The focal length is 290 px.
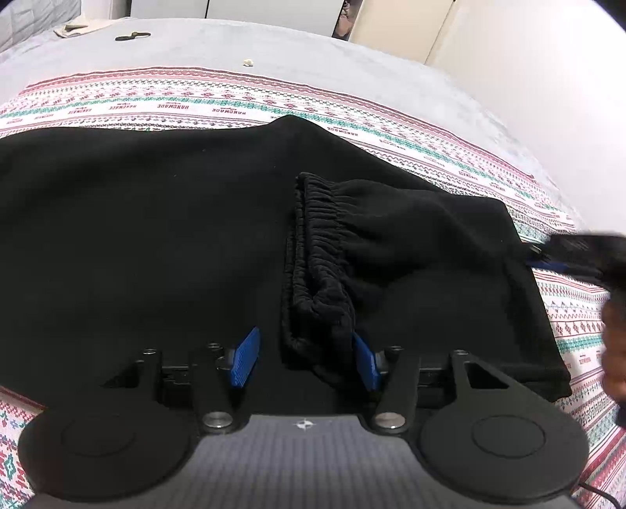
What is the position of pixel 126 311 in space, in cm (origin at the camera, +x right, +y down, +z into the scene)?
(-9.6, 2.2, 13.2)

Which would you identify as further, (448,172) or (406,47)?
(406,47)

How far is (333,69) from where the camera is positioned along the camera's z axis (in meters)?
0.546

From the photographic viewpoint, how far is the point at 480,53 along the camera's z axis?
131.5cm

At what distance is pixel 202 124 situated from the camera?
28.8cm

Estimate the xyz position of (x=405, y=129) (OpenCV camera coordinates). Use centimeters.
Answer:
(16.0, -22.9, 42.6)

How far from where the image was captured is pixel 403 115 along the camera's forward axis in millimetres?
468

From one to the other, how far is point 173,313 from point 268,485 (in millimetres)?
118

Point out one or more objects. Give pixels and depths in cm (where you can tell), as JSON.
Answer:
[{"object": "beige cloth", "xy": [74, 29]}, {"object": "grey bed", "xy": [273, 47], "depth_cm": 58.4}, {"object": "patterned blanket", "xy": [195, 105], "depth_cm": 31.3}, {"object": "elastic waistband", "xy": [317, 250], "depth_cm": 16.3}]

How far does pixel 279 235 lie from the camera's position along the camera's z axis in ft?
0.606

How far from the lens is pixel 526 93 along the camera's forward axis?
1.065 m

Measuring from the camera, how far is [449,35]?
1.539 metres

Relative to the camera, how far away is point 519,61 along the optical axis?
103.8 centimetres

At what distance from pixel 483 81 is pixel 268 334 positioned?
2.079 meters

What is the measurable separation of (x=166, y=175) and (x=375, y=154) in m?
0.250

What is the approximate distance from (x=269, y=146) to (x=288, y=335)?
0.154 m

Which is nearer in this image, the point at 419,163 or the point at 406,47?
the point at 419,163

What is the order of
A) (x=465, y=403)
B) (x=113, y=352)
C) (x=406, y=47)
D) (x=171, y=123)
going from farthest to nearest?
(x=406, y=47) > (x=171, y=123) > (x=113, y=352) > (x=465, y=403)
